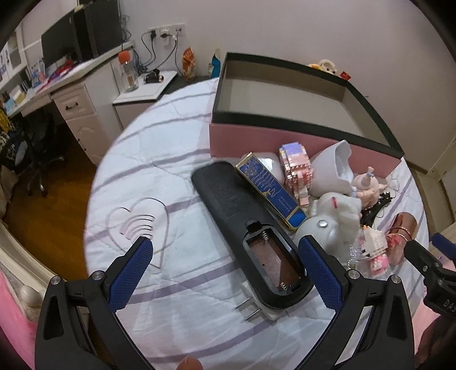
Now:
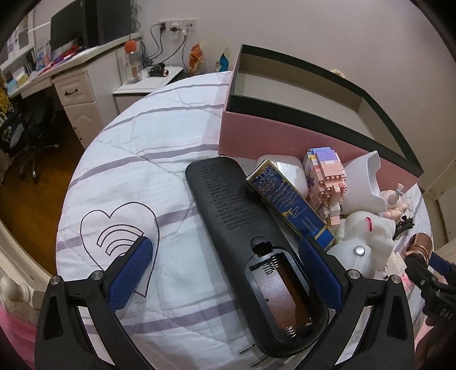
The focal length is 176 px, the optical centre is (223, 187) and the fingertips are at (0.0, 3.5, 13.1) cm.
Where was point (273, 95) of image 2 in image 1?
[256, 98]
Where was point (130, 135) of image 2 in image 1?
[139, 147]
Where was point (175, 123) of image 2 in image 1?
[175, 134]
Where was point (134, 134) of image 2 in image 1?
[142, 146]
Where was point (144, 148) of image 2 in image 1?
[151, 157]
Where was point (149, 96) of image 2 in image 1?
[150, 110]
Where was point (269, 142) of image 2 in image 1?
[250, 143]
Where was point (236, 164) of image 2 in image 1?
[227, 164]
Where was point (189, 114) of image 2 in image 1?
[185, 124]
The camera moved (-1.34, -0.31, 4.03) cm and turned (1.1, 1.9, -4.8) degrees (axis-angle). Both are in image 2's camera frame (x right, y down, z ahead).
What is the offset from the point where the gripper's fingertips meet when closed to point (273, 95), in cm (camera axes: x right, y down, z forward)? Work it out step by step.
In image 1: (256, 98)
Lens distortion: too large to triangulate
Estimated depth ≈ 23.3 cm
Right of the camera ≈ 7.5 cm
Down from the camera ≈ -14.0 cm
Offset = (right, down, depth) - fingertips = (7.5, -14.0, 23.3) - (0.0, 3.5, 13.1) = (7.5, -17.5, 10.2) cm
Between the fingers? no
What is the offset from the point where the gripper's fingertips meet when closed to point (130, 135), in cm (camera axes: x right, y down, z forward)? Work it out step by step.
In image 1: (139, 147)
Lens distortion: too large to triangulate
Estimated depth ≈ 15.4 cm
Right of the camera ≈ -9.4 cm
Down from the camera ≈ -5.3 cm
Offset = (right, down, depth) - fingertips = (-9.4, -5.3, 15.4) - (0.0, 3.5, 13.1) = (-9.4, -8.8, 2.3) cm
Between the fingers? no
